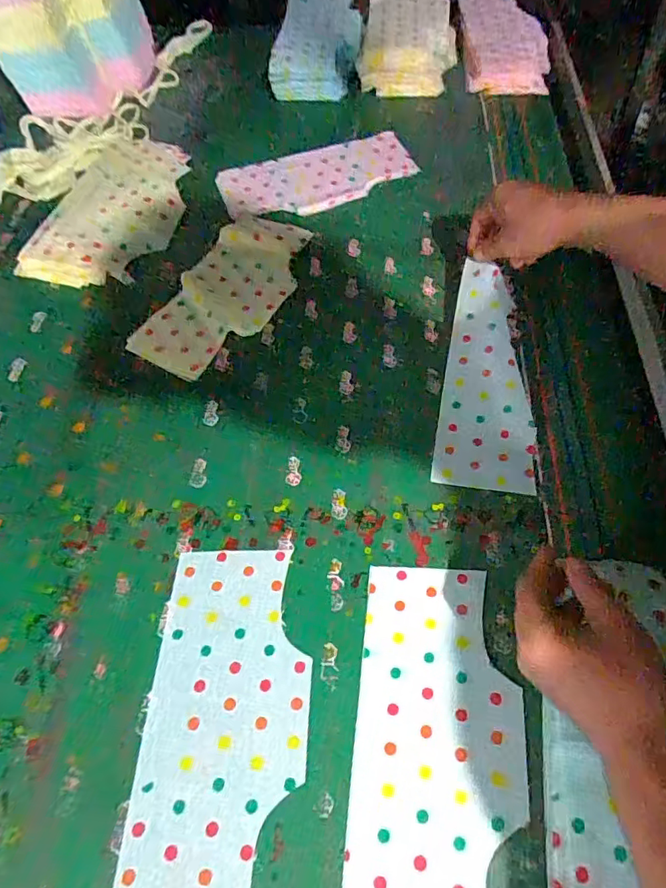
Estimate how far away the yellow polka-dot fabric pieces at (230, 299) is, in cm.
67.2
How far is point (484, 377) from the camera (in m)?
0.57
